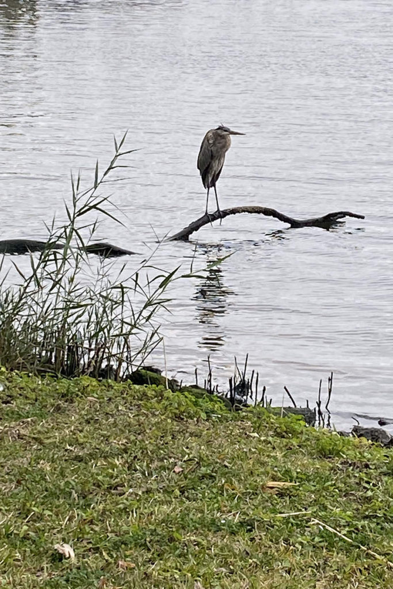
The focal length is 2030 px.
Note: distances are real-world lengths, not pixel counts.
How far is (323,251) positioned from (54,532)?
66.4ft

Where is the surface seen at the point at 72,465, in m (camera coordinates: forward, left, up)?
(9.50, 0.58, -0.80)

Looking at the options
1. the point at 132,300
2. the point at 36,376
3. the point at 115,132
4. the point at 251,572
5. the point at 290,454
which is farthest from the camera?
the point at 115,132

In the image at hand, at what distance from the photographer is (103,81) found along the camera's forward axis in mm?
59469

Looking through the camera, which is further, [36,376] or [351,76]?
[351,76]

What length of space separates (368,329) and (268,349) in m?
1.91

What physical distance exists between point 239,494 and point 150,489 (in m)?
0.41

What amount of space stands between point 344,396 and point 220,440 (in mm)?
5848

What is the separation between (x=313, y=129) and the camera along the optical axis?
153ft

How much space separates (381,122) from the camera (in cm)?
4809

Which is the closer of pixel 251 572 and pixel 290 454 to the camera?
pixel 251 572

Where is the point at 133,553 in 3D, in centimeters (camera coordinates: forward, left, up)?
(789, 24, -101)

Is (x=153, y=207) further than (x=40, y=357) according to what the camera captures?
Yes

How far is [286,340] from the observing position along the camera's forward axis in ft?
64.3

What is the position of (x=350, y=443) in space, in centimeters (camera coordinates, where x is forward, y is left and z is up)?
(1108, -84, -81)

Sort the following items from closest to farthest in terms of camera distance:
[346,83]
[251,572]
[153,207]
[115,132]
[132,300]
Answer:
[251,572] → [132,300] → [153,207] → [115,132] → [346,83]

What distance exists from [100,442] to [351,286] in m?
14.5

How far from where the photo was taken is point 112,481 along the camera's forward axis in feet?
30.1

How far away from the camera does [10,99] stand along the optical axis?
5159cm

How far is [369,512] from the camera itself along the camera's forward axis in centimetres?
890

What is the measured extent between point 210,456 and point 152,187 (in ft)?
85.4

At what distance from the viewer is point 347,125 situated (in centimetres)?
4731

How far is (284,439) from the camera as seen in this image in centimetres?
1084
